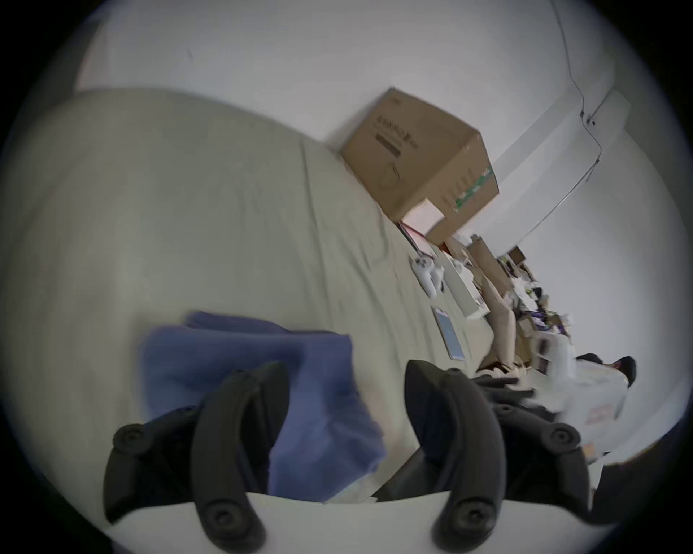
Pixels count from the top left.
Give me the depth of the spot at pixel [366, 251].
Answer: 484 mm
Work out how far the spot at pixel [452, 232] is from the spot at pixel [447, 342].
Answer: 769 mm
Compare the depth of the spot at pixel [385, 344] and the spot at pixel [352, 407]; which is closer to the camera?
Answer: the spot at pixel [352, 407]
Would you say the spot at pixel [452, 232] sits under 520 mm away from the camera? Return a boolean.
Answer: false
